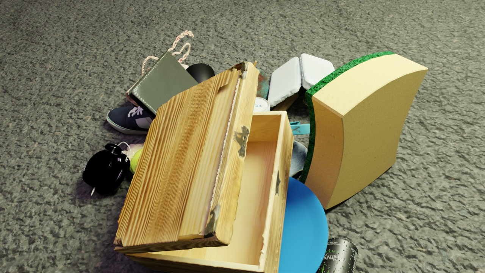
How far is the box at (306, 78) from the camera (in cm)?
86.6
